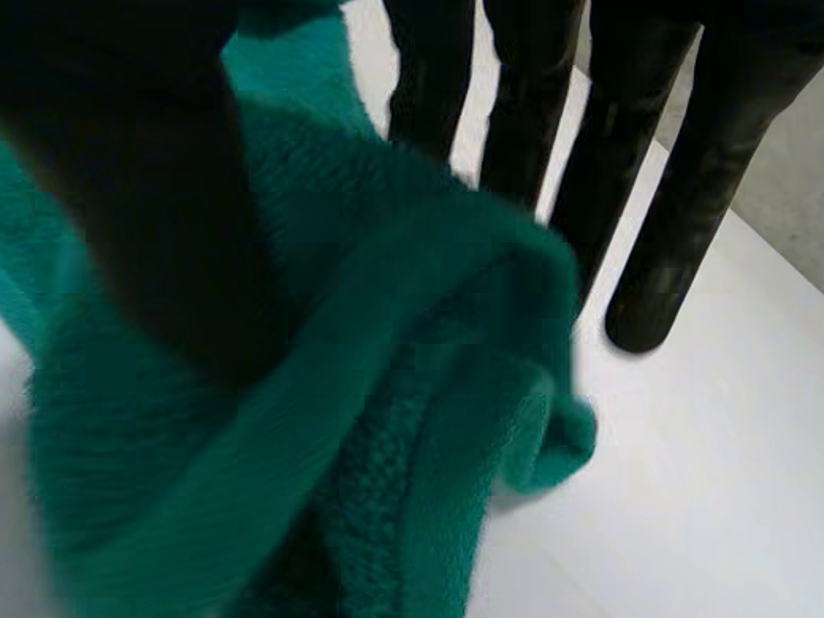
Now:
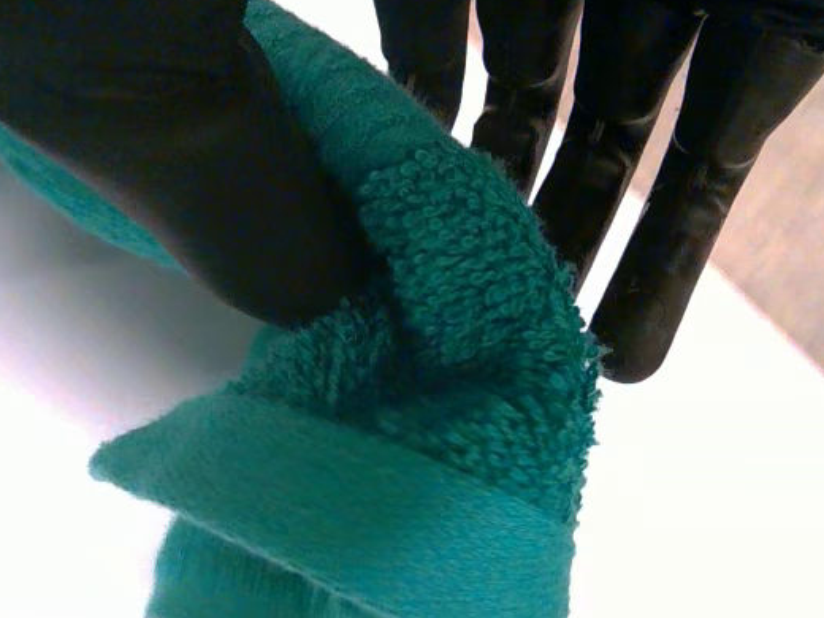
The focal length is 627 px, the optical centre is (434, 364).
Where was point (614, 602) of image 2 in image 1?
[651, 524]
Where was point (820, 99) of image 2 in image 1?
out of view
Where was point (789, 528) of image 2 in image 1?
[821, 428]
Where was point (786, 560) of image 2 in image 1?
out of view
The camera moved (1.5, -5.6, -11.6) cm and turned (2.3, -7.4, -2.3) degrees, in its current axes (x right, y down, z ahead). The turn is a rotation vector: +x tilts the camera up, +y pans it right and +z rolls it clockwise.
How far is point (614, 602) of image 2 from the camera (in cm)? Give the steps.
Same point in image 1: (651, 524)
Lens distortion: small
With the camera's turn undone = (651, 524) rotated by (-2.3, 7.4, 2.3) degrees = (742, 572)
Shift in x = 742 - 614 = 128 px
Pixels from centre = 742 - 434 = 308 px
Depth = (focal length × move right - pixels from centre × move ahead) / shift = (627 × 1.5 - 308 × (-11.6)) / 128 = (940.5 - (-3572.8)) / 128 = 4513.3 / 128 = 35.3 cm
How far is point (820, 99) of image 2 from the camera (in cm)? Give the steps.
Same point in image 1: out of view, so can't triangulate
Depth by eye ≈ 59.0 cm
